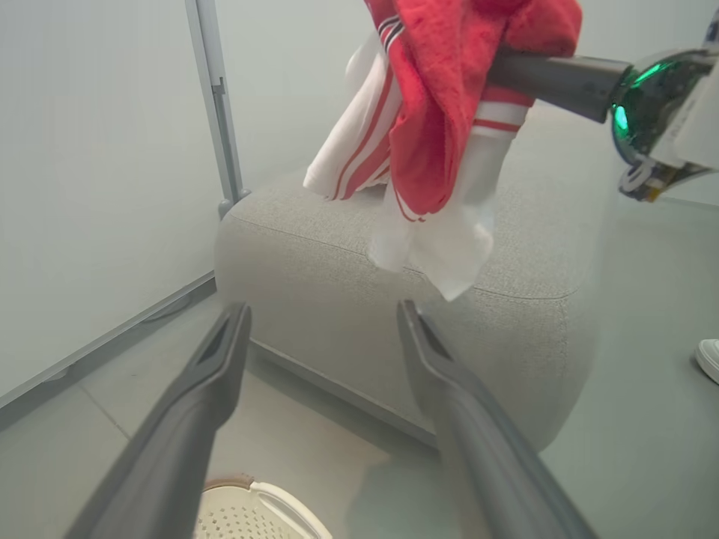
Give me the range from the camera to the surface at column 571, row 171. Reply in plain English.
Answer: It's about 58.7 cm away.
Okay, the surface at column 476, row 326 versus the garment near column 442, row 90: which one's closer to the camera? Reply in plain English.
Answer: The garment near column 442, row 90 is the nearer one.
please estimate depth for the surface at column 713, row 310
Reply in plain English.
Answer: Maybe 83.1 cm.
